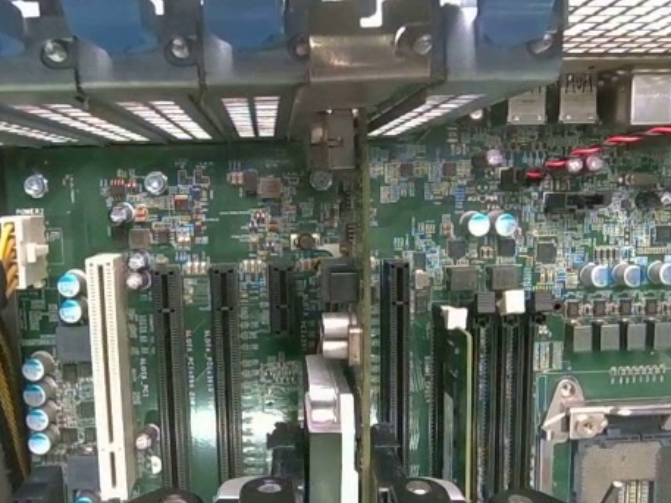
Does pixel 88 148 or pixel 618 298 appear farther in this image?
pixel 618 298

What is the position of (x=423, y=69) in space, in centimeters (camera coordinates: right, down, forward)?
(1.5, -3.1, 10.0)

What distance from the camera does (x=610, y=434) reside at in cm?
22.9

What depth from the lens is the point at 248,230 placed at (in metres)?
0.209

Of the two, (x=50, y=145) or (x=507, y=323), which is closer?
(x=50, y=145)

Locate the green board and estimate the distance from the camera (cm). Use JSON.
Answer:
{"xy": [212, 208], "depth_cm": 20.7}

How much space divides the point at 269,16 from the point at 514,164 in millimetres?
150

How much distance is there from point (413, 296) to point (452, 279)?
0.62 inches

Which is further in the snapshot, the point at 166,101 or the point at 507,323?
the point at 507,323

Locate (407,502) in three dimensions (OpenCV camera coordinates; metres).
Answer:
(0.013, 0.045, 0.103)

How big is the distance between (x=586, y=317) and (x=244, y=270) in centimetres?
13.1

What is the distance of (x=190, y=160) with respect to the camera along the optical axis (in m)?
0.204

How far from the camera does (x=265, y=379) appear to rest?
0.214 metres

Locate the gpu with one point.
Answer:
(331, 450)

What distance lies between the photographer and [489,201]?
8.54 inches

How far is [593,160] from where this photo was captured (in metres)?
0.208

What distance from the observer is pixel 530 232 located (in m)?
0.220

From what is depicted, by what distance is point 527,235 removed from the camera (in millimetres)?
220

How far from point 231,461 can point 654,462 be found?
16.5cm
